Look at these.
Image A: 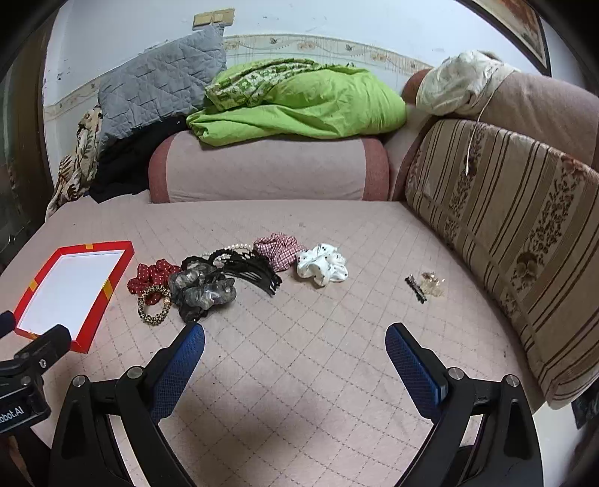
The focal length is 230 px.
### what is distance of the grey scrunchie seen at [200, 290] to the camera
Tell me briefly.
Somewhere near 27.8 centimetres.

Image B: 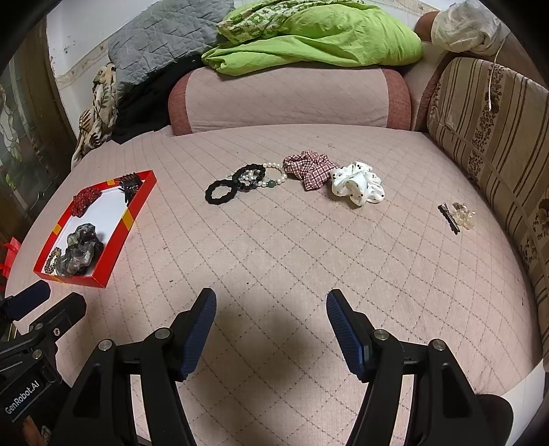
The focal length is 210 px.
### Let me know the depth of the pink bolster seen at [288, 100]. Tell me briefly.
Looks like 50.5 centimetres.

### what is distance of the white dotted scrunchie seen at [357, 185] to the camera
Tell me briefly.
Depth: 26.0 centimetres.

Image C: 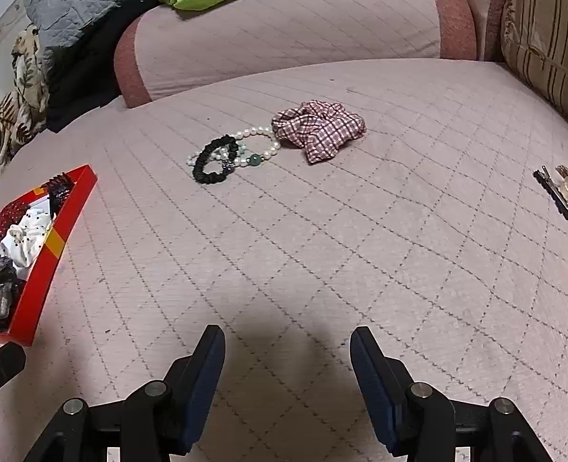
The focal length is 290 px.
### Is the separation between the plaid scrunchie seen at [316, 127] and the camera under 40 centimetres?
Yes

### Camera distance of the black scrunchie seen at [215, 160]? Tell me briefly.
About 32.0 centimetres from the camera.

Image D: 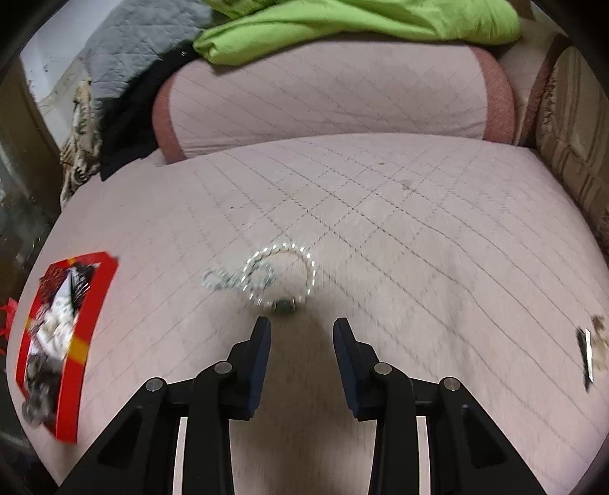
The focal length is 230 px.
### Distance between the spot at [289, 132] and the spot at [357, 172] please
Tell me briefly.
Straight line: 19.1 centimetres.

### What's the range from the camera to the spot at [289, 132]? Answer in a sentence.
The depth is 37.6 centimetres.

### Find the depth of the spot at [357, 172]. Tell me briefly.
Close to 26.3 centimetres.

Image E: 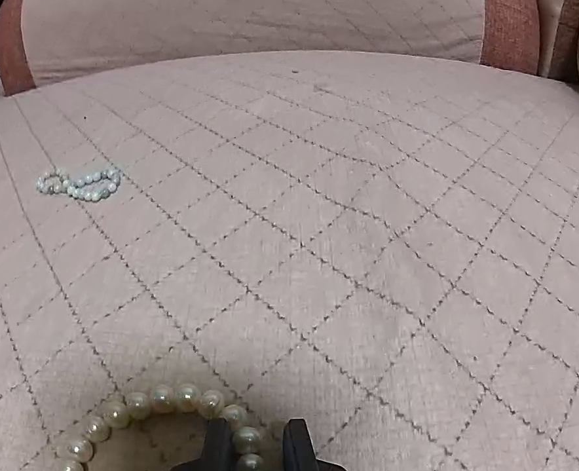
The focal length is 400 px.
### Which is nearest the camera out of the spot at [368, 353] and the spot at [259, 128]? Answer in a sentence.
It's the spot at [368, 353].

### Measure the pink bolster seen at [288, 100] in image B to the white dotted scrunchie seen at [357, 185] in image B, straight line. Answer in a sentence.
The distance is about 40.7 centimetres.

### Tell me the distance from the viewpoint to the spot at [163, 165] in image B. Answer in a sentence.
It's 43.7 centimetres away.

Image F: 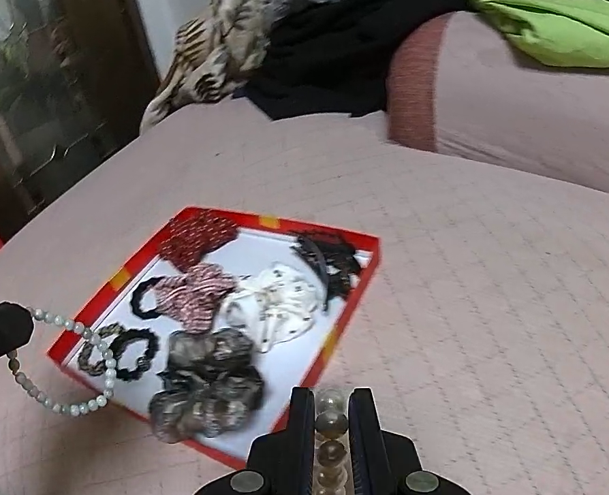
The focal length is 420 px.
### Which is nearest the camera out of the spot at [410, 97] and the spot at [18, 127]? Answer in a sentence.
The nearer one is the spot at [410, 97].

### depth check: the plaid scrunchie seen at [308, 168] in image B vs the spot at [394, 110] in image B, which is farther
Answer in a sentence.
I think the spot at [394, 110] in image B.

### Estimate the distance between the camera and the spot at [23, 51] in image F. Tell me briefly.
Maybe 84.5 centimetres.

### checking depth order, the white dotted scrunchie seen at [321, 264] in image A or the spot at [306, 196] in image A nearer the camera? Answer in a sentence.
The white dotted scrunchie seen at [321, 264] in image A is nearer.

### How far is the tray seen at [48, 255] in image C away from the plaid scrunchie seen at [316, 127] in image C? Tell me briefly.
Estimated: 32.3 centimetres.

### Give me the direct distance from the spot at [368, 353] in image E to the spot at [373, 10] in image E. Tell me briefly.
Close to 44.5 centimetres.

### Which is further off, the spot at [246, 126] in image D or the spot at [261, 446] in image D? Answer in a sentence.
The spot at [246, 126] in image D, it's more distant.

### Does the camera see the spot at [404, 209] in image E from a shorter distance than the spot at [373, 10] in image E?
Yes

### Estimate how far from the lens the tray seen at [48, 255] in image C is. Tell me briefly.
Close to 25.2 centimetres.

